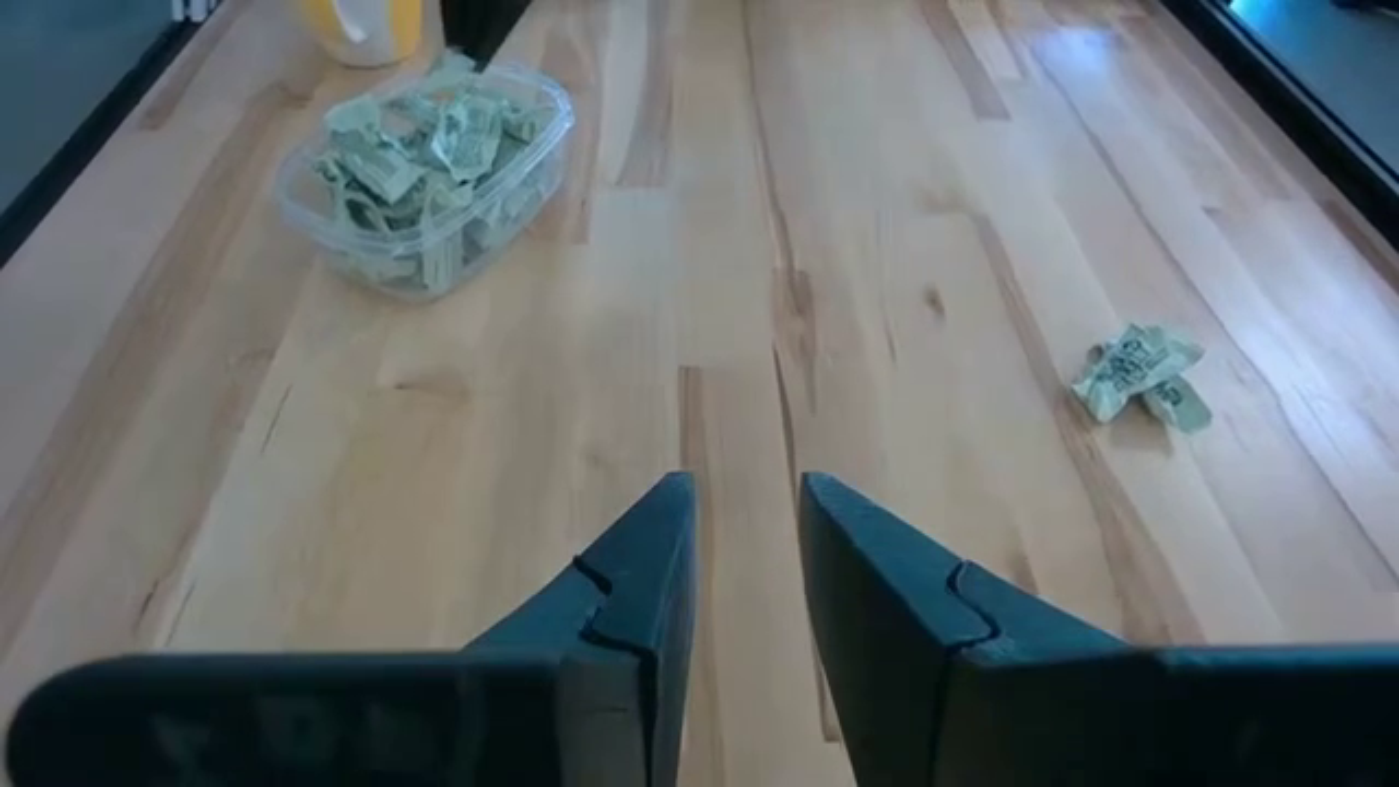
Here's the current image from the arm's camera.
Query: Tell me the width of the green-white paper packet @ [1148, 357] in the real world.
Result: approx. 2.5cm
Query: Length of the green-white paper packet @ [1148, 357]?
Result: approx. 5.4cm
